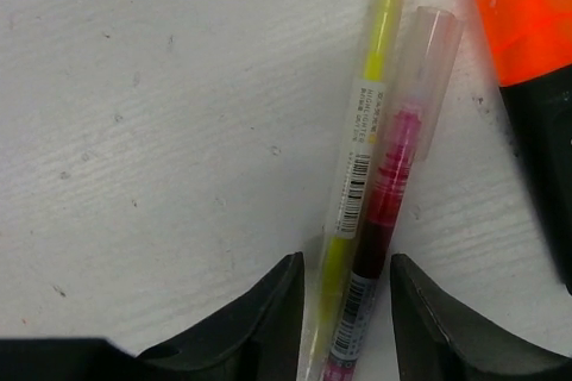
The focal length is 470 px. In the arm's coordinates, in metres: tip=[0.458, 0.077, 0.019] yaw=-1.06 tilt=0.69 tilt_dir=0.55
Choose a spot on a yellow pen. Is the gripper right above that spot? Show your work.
Yellow pen: pixel (363, 125)
Spot straight below the gripper: (346, 245)
Error right in the picture ~ 0.005 m
Error up in the picture ~ 0.038 m
Picture right, in the arm's axes = (cos(yaw), sin(yaw)) = (cos(-1.06), sin(-1.06)) = (0.489, -0.872)
Picture up, in the arm's axes = (-sin(yaw), cos(yaw)) = (0.872, 0.489)
Move = error right * picture right + error up * picture up = 0.005 * (0.489, -0.872) + 0.038 * (0.872, 0.489) = (0.036, 0.014) m
Goal = tip + move = (0.458, 0.077) + (0.036, 0.014) = (0.494, 0.091) m
Distance to move = sqrt(0.036**2 + 0.014**2) = 0.039 m
Lined up (within 0.02 m)? 0.039 >= 0.02, so no
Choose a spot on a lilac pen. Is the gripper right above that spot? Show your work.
Lilac pen: pixel (432, 44)
Spot straight below the gripper: (346, 245)
Error right in the picture ~ 0.025 m
Error up in the picture ~ 0.061 m
Picture right, in the arm's axes = (cos(yaw), sin(yaw)) = (cos(-1.06), sin(-1.06)) = (0.489, -0.872)
Picture up, in the arm's axes = (-sin(yaw), cos(yaw)) = (0.872, 0.489)
Move = error right * picture right + error up * picture up = 0.025 * (0.489, -0.872) + 0.061 * (0.872, 0.489) = (0.065, 0.008) m
Goal = tip + move = (0.458, 0.077) + (0.065, 0.008) = (0.523, 0.085) m
Distance to move = sqrt(0.065**2 + 0.008**2) = 0.065 m
Lined up (within 0.02 m)? 0.065 >= 0.02, so no
